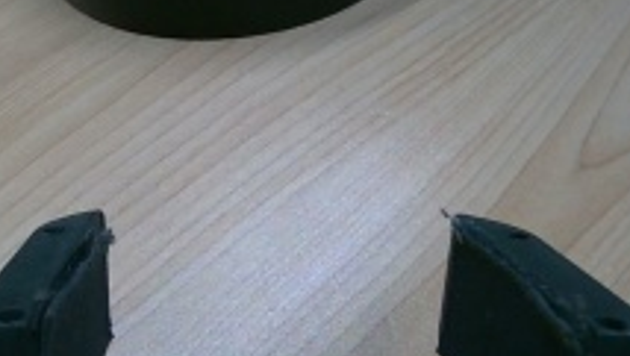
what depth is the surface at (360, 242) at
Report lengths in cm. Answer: roughly 16.2 cm
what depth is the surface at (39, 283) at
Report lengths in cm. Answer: roughly 7.3 cm
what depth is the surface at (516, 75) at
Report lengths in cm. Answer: roughly 20.6 cm
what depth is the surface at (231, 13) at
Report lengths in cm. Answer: roughly 21.1 cm
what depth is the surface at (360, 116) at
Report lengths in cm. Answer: roughly 19.3 cm
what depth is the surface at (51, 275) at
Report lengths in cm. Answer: roughly 7.5 cm
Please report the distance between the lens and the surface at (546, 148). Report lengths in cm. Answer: roughly 18.6 cm
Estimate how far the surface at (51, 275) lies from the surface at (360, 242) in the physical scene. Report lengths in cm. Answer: roughly 9.7 cm
